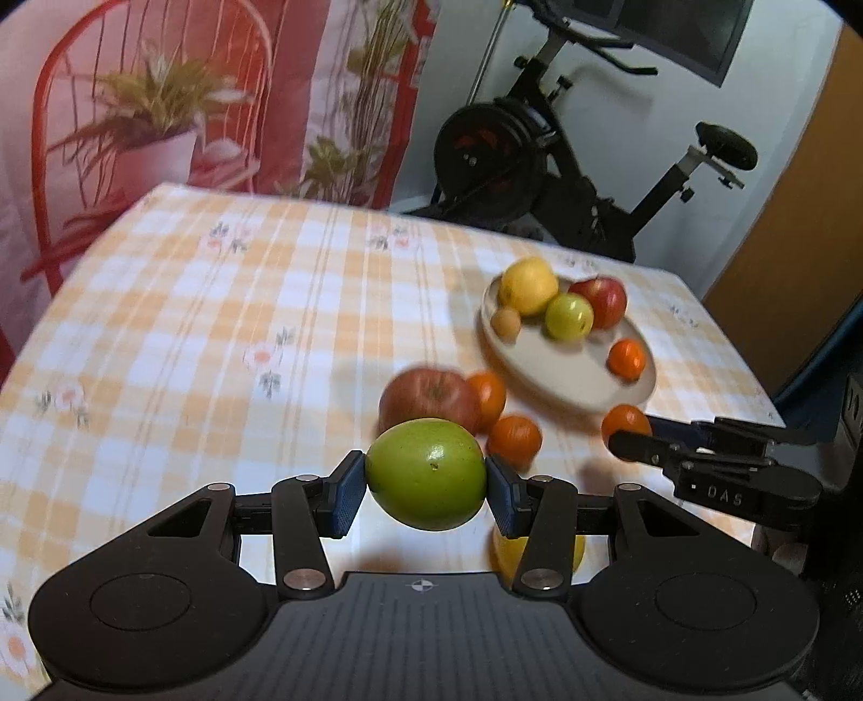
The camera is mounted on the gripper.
estimated width of the lemon at (x=528, y=283):
2 inches
distance from camera to the beige plate at (x=570, y=373):
14 inches
closer to camera (the exercise bike at (x=495, y=149) vs the green apple at (x=424, y=466)):
the green apple
